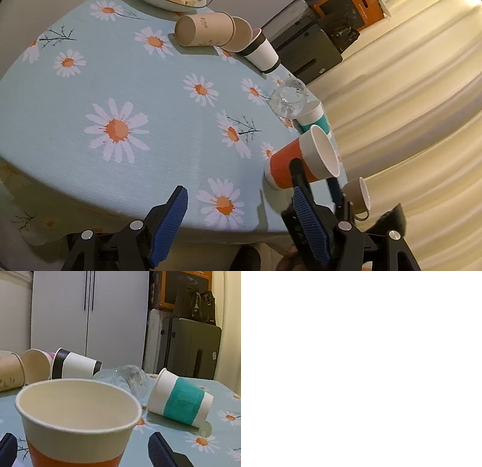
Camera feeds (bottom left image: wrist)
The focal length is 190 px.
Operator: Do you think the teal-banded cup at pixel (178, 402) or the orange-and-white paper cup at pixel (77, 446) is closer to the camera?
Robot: the orange-and-white paper cup
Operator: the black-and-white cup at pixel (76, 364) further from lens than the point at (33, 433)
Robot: yes
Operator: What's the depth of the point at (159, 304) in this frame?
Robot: 133.1 centimetres
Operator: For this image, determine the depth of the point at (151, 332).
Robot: 156.8 centimetres
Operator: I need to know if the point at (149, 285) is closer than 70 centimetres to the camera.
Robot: no
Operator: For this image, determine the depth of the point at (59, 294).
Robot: 148.0 centimetres
